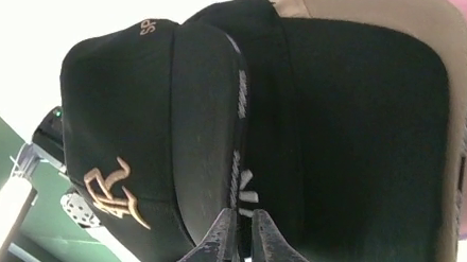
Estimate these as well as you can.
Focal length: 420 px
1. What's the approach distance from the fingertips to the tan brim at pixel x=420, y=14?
95 millimetres.
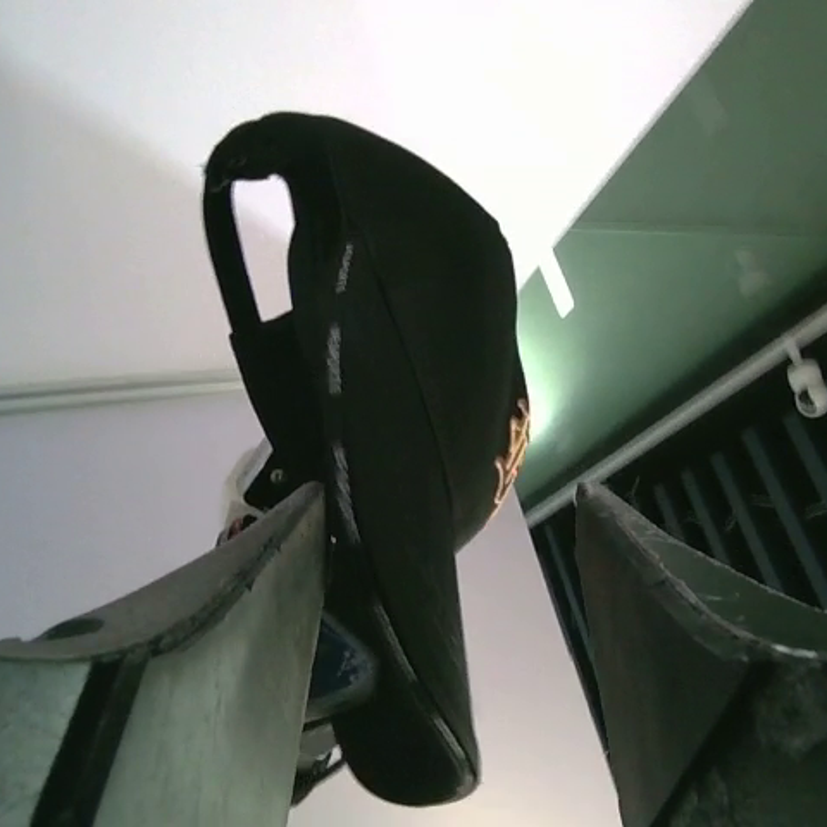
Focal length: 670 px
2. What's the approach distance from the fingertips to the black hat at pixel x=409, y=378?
36 millimetres.
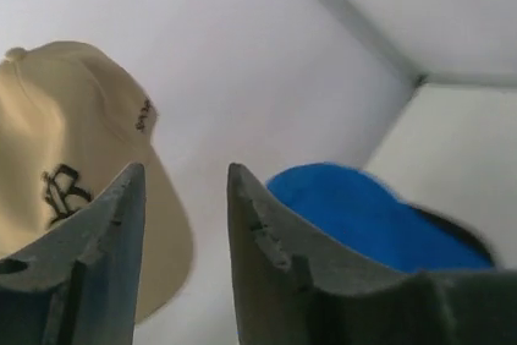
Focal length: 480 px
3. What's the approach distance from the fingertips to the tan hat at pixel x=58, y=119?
133 millimetres.
